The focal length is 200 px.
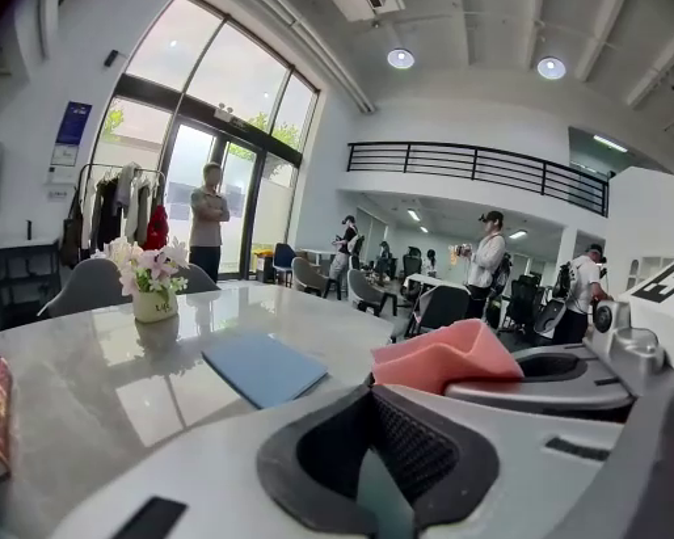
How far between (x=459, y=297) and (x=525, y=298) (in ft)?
8.55

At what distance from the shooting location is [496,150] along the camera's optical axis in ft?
9.66

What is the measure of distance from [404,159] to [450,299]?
13.001 feet

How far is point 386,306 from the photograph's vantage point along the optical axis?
5.771ft

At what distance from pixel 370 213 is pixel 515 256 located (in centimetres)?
454.5

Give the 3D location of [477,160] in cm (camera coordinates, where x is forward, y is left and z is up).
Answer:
(322.6, -281.3, 234.6)

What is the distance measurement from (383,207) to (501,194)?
3425mm

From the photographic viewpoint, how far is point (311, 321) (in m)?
0.61

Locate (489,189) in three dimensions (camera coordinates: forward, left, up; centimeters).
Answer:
(312.1, -295.9, 167.9)

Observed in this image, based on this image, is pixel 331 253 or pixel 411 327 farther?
pixel 331 253

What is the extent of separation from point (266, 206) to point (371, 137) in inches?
128.09

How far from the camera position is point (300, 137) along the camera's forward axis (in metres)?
4.10

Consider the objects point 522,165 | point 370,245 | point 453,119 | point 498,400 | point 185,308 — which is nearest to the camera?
point 498,400

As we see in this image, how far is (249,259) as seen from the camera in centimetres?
363.7

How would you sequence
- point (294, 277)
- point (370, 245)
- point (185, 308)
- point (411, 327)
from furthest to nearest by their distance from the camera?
point (370, 245)
point (411, 327)
point (294, 277)
point (185, 308)

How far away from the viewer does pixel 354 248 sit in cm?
387.0

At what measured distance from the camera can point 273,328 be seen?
52.3cm

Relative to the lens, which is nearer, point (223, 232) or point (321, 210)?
point (223, 232)

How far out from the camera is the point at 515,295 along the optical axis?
274.1 cm

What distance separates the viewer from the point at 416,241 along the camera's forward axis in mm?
5719

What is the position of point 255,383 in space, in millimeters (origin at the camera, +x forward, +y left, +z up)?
(293, 142, -187)

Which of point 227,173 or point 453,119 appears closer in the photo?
point 227,173

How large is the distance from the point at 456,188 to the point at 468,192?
25.8cm
